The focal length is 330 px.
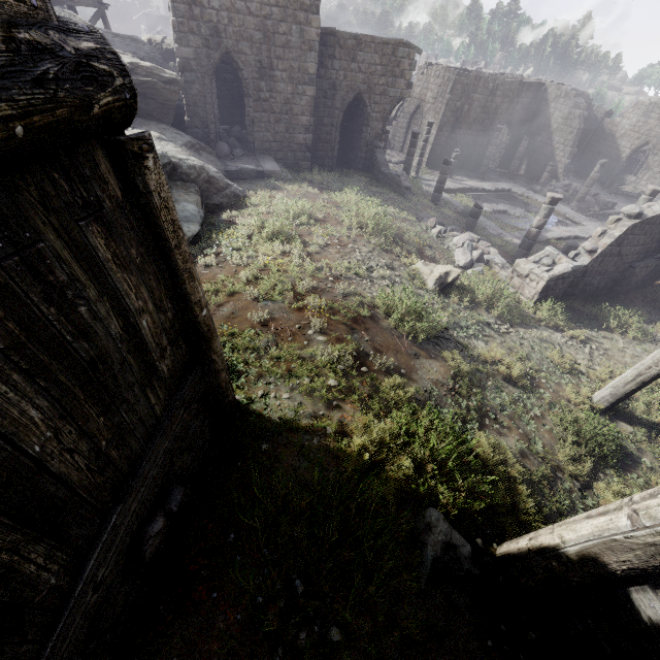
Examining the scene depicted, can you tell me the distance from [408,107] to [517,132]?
1038 centimetres

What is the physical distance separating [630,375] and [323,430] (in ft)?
23.3

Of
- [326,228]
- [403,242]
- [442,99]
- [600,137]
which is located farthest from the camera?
[600,137]

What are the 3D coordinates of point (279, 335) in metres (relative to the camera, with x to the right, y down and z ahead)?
(-0.93, 0.11, 6.14)

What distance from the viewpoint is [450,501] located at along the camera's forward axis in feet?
14.1

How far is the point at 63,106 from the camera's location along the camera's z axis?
1.48 m

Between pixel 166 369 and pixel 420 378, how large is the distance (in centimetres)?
487

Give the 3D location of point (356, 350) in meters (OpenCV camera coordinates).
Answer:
(0.50, 0.38, 6.28)

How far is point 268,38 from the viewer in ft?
46.5

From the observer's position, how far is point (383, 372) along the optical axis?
612cm

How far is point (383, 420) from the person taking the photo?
5.23 metres

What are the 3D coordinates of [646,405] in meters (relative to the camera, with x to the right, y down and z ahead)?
(8.34, 2.00, 8.71)

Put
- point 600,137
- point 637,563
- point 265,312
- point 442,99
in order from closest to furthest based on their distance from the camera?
point 637,563
point 265,312
point 442,99
point 600,137

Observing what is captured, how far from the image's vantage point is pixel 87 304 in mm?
1794

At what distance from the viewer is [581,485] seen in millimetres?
5902

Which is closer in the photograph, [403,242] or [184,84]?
[403,242]

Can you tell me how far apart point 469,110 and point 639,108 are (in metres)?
17.3

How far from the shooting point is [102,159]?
1.88 meters

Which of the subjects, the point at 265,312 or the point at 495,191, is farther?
the point at 495,191

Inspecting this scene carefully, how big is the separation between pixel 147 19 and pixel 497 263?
312 ft

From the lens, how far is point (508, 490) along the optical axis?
508cm

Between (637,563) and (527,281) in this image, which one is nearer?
(637,563)

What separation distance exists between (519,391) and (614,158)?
39.5 metres
